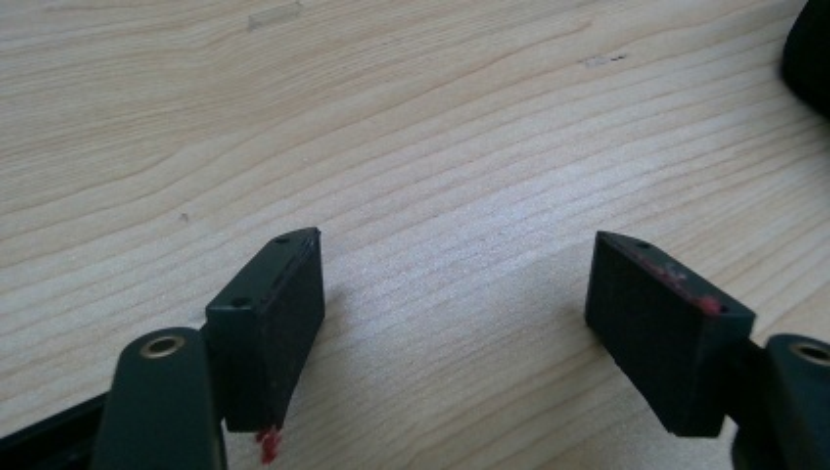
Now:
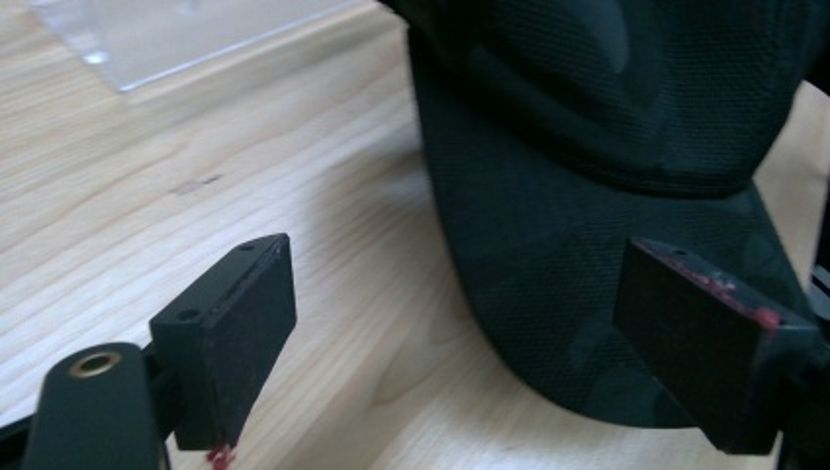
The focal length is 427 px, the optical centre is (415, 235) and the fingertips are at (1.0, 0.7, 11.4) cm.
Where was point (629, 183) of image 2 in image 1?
out of view
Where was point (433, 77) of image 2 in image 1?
out of view
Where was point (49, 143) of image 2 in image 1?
[472, 9]
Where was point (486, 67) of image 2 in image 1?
out of view
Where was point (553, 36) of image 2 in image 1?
out of view
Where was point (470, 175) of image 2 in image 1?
out of view
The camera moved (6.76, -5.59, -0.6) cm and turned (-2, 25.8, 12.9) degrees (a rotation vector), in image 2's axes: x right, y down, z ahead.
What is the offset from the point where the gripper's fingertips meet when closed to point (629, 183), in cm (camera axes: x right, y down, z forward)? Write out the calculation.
In image 1: out of view, so can't triangulate
Depth ≈ 14.1 cm
Right of the camera = (x - centre x) * depth / focal length = (629 - 415) * 14.1 / 427 = 7.1 cm
Down from the camera = (y - centre y) * depth / focal length = (183 - 235) * 14.1 / 427 = -1.7 cm
From the fingertips = (right, down, depth) - fingertips = (7.1, -1.7, 14.1) - (1.0, 0.7, 11.4) = (6.1, -2.4, 2.7) cm
Between the fingers? no
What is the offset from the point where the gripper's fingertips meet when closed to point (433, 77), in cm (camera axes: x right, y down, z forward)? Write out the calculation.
In image 1: out of view, so can't triangulate
Depth ≈ 15.3 cm
Right of the camera = (x - centre x) * depth / focal length = (433 - 415) * 15.3 / 427 = 0.6 cm
Down from the camera = (y - centre y) * depth / focal length = (77 - 235) * 15.3 / 427 = -5.7 cm
From the fingertips = (right, down, depth) - fingertips = (0.6, -5.7, 15.3) - (1.0, 0.7, 11.4) = (-0.4, -6.4, 3.9) cm
Between the fingers? no
